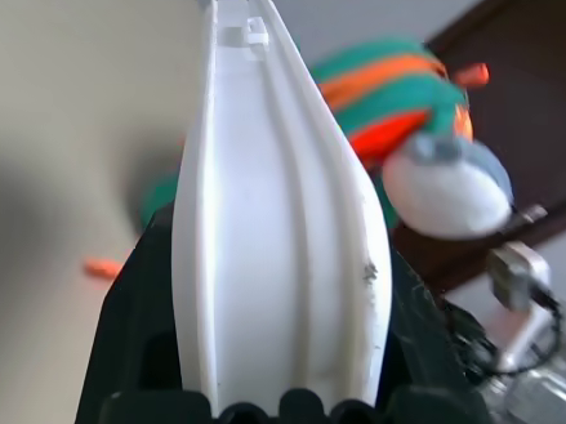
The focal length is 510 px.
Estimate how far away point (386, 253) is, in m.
0.078
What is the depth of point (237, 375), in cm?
7.4
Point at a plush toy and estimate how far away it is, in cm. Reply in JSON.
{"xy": [402, 115], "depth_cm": 34.1}
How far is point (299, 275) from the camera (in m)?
0.077
